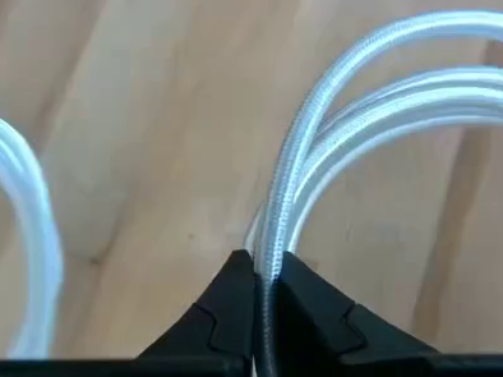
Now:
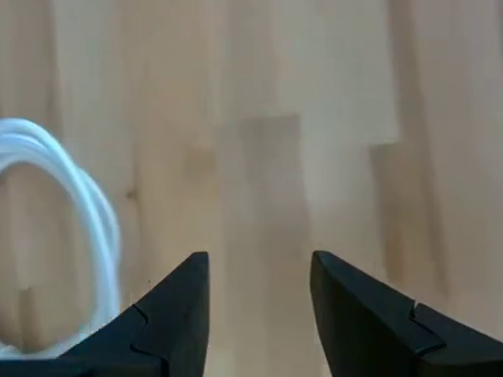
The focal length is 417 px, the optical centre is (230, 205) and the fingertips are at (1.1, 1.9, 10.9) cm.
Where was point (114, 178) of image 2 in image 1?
[83, 236]
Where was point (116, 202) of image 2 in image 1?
[73, 262]
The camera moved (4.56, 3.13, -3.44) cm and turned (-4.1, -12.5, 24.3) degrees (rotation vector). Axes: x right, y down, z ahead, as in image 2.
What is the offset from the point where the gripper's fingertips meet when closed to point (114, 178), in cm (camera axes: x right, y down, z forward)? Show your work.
Same point in image 1: (83, 236)
Lens distortion: small
Corrected for the turn = (83, 236) rotated by (4.1, 12.5, -24.3) degrees = (195, 242)
Shift in x = 195 − 114 = 81 px
Pixels from centre = 195 − 230 = -35 px
Depth = (focal length × move right − pixels from centre × move ahead) / shift = (417 × 4.56 − (-35) × (-3.44)) / 81 = (1901.52 − 120.4) / 81 = 1781.12 / 81 = 22.0 cm
Right of the camera = (x − centre x) × depth / focal length = (114 − 230) × 22.0 / 417 = -6.1 cm
Down from the camera = (y − centre y) × depth / focal length = (178 − 205) × 22.0 / 417 = -1.4 cm
Offset = (right, down, depth) − fingertips = (-6.1, -1.4, 22.0) − (1.1, 1.9, 10.9) = (-7.2, -3.3, 11.1) cm
Would closing now pinch that exact spot? no
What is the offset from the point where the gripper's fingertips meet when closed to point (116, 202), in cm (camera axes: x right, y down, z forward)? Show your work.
Same point in image 1: (73, 262)
Lens distortion: small
Corrected for the turn = (73, 262) rotated by (4.1, 12.5, -24.3) degrees = (197, 268)
Shift in x = 197 − 116 = 81 px
Pixels from centre = 197 − 230 = -33 px
Depth = (focal length × move right − pixels from centre × move ahead) / shift = (417 × 4.56 − (-33) × (-3.44)) / 81 = (1901.52 − 113.52) / 81 = 1788 / 81 = 22.1 cm
Right of the camera = (x − centre x) × depth / focal length = (116 − 230) × 22.1 / 417 = -6.0 cm
Down from the camera = (y − centre y) × depth / focal length = (202 − 205) × 22.1 / 417 = -0.2 cm
Offset = (right, down, depth) − fingertips = (-6.0, -0.2, 22.1) − (1.1, 1.9, 10.9) = (-7.1, -2.1, 11.2) cm
Would closing now pinch that exact spot? no
